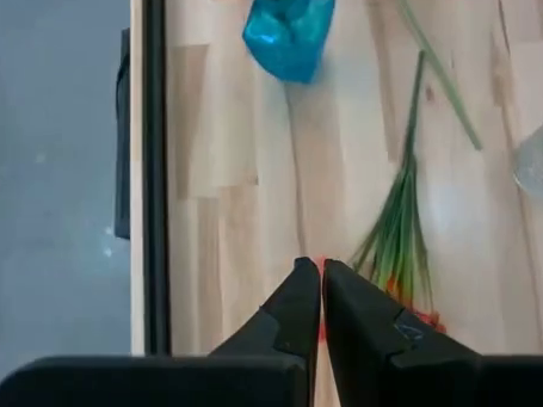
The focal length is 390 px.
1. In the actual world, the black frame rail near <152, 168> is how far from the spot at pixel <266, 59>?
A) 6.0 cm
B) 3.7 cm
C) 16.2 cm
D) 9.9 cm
C)
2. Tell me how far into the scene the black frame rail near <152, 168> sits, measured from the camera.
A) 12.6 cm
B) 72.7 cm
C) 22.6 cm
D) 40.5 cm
D)
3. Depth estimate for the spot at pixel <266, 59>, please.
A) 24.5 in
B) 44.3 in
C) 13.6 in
C)
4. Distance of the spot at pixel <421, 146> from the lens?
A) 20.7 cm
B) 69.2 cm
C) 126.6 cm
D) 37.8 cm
D)
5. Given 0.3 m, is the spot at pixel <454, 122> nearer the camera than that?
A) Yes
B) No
B)
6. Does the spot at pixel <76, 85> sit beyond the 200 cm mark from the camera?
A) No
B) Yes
A)
